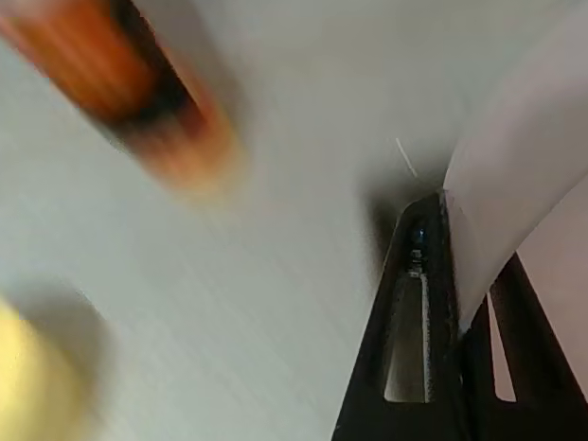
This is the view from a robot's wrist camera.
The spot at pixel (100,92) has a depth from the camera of 0.289 m.
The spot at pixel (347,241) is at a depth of 0.320 m.
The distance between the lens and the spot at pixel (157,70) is 0.300 m.
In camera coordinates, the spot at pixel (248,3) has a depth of 0.400 m.
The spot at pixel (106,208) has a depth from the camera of 0.379 m.
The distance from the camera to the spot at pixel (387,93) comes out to 0.347 m.
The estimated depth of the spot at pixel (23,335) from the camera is 0.337 m.
